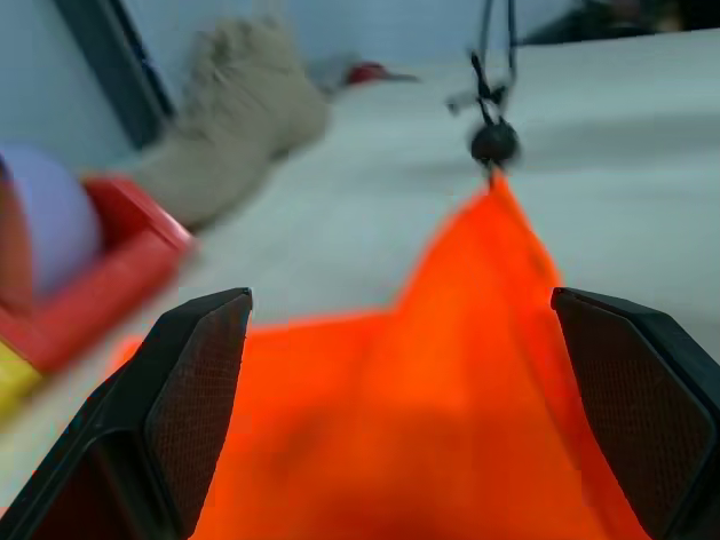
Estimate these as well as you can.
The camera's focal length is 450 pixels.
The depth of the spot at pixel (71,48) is 0.857m.
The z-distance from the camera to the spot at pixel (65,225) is 0.276m.
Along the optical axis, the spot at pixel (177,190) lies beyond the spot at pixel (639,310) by 0.275m.
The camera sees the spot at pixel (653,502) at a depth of 0.068m.
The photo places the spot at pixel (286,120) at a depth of 0.451m.
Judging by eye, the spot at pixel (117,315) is 0.282m from the camera.
